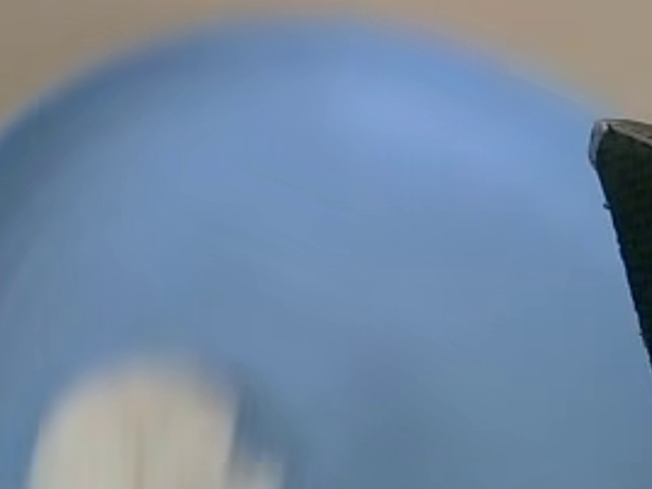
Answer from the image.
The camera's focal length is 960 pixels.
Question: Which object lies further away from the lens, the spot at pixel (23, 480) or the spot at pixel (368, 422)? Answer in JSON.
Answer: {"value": "spot at pixel (368, 422)"}

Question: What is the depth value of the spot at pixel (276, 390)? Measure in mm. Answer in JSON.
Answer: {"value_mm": 190}

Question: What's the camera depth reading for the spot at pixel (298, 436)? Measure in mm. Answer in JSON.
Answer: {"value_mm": 186}

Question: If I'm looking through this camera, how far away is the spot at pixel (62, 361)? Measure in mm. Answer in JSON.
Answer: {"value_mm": 179}

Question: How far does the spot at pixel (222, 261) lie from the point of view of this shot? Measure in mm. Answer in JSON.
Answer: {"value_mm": 204}

